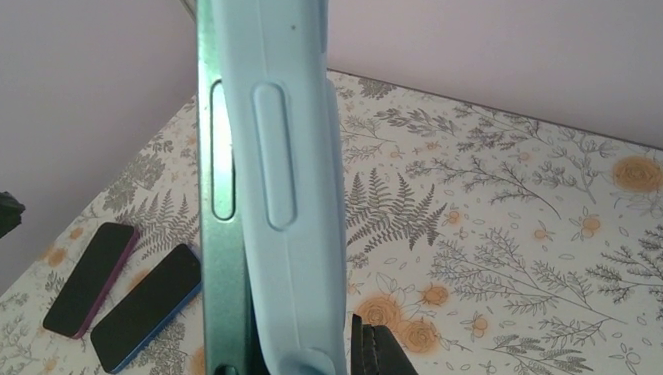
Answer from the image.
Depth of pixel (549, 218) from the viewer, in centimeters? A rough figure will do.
Roughly 38 centimeters.
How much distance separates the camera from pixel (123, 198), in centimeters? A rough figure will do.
Depth: 61 centimeters.
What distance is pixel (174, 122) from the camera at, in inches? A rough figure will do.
Approximately 27 inches.
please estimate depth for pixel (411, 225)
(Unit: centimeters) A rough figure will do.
The depth is 43 centimeters.
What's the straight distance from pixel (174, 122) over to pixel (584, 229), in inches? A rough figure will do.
Somewhere around 23 inches.
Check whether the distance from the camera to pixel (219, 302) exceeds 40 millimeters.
Yes.
